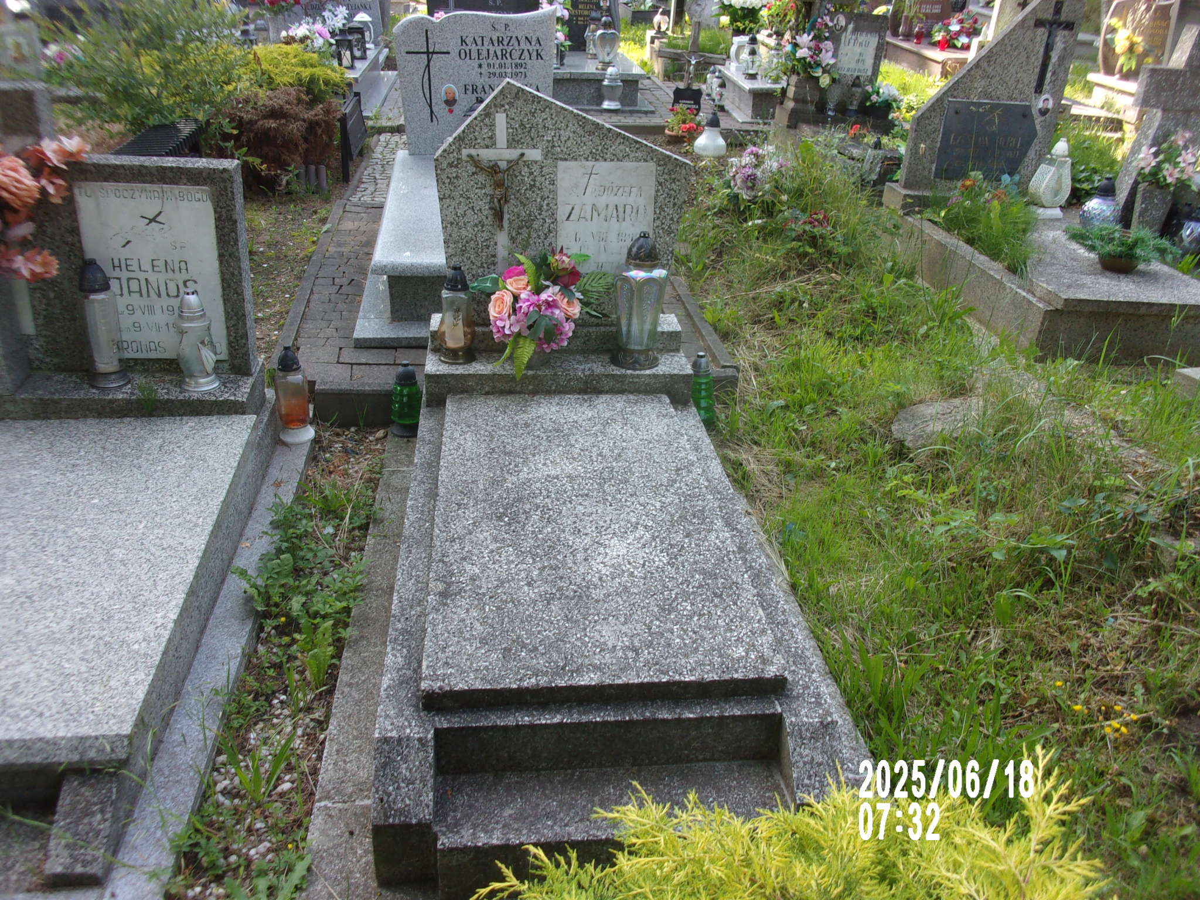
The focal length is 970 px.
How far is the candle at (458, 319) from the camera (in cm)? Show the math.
Edges: (455, 263), (455, 363)
Real size ≈ 28.6 cm
Apparent size = 363 - 263 = 100 px
Depth = focal length × real size / apparent size = 970 × 28.6 / 100 = 277.4 cm
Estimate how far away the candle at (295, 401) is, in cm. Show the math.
Edges: (284, 346), (298, 444)
Real size ≈ 29.8 cm
Apparent size = √((298 - 284)² + (444 - 346)²) = 99 px
Depth = focal length × real size / apparent size = 970 × 29.8 / 99 = 292.0 cm
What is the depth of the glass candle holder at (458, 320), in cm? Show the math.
Edges: (455, 264), (455, 364)
Real size ≈ 28.7 cm
Apparent size = 364 - 264 = 100 px
Depth = focal length × real size / apparent size = 970 × 28.7 / 100 = 278.4 cm
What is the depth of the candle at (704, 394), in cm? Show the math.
Edges: (702, 351), (705, 426)
Real size ≈ 24.6 cm
Apparent size = √((705 - 702)² + (426 - 351)²) = 75 px
Depth = focal length × real size / apparent size = 970 × 24.6 / 75 = 318.2 cm
